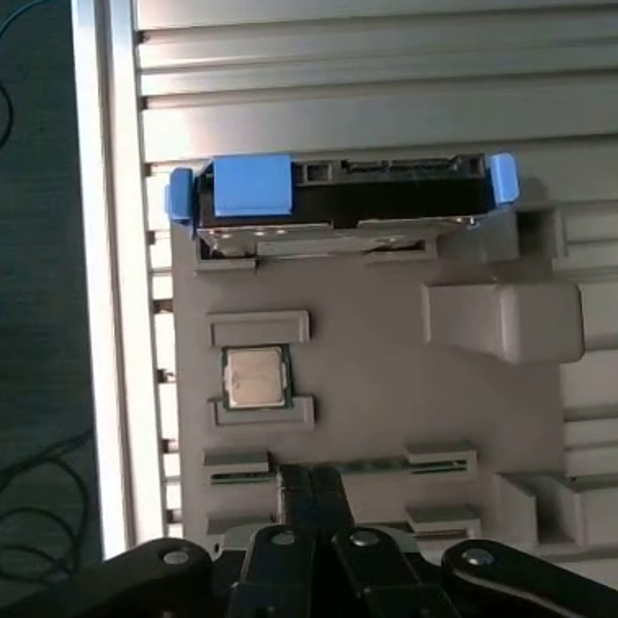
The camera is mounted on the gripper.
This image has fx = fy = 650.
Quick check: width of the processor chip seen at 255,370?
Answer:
Approximately 33 mm.
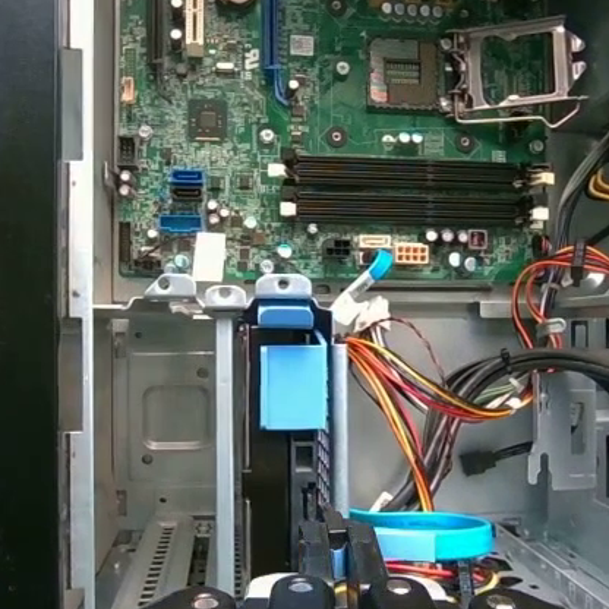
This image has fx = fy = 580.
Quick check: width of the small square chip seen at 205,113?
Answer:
Approximately 21 mm.
